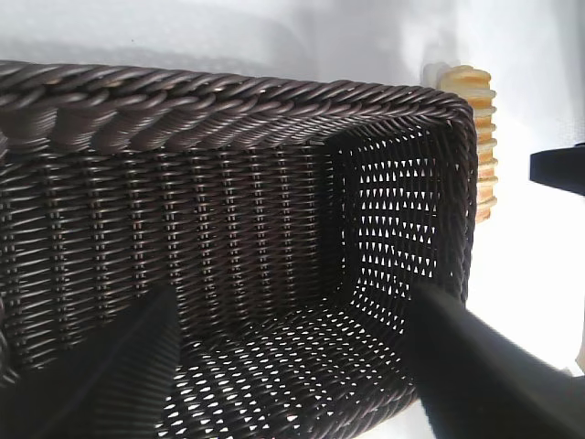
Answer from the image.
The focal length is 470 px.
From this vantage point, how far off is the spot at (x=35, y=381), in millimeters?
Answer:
73
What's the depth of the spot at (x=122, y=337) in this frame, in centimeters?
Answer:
8.8
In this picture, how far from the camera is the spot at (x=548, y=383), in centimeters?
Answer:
7.8
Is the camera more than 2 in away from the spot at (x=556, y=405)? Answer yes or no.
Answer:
yes
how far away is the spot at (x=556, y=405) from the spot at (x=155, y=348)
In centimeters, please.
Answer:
7.4
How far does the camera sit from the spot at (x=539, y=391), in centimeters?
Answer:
7.5
